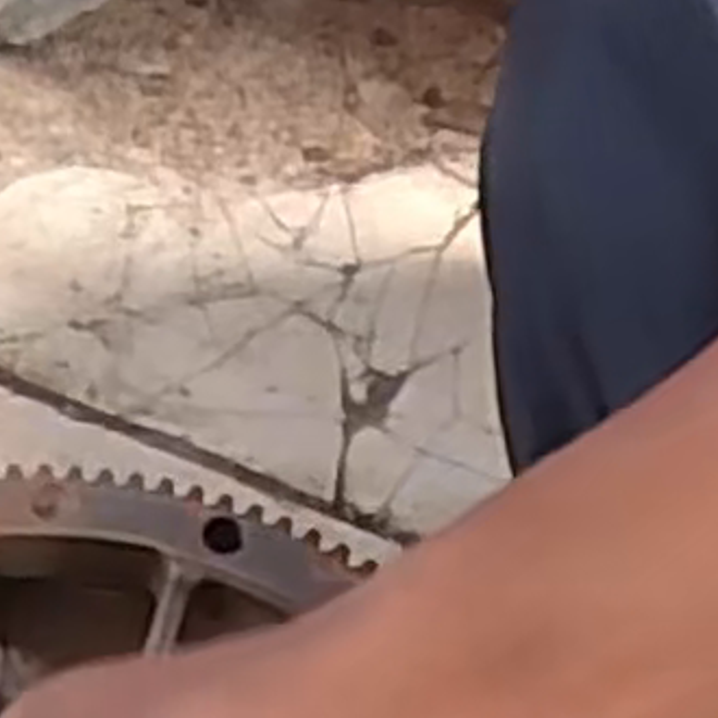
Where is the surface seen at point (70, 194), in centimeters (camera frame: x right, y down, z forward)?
(-11.4, -6.4, 58.9)

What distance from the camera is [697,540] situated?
0.303m

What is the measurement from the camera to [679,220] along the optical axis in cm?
39.2

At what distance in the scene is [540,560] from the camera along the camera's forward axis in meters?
0.299

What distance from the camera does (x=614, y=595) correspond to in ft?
0.983

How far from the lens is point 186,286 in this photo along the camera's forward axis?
0.568m

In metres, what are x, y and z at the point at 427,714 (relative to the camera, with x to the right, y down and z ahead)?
(0.012, 0.064, 0.290)

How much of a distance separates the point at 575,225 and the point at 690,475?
0.109m

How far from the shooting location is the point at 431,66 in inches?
26.69

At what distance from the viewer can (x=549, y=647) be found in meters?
0.296

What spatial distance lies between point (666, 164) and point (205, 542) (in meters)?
0.166

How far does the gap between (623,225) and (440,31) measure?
1.051 ft

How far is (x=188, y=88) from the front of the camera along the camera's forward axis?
2.094 feet

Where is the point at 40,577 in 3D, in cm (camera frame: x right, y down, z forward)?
(-9.3, 6.4, 44.4)

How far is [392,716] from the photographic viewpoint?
11.32 inches
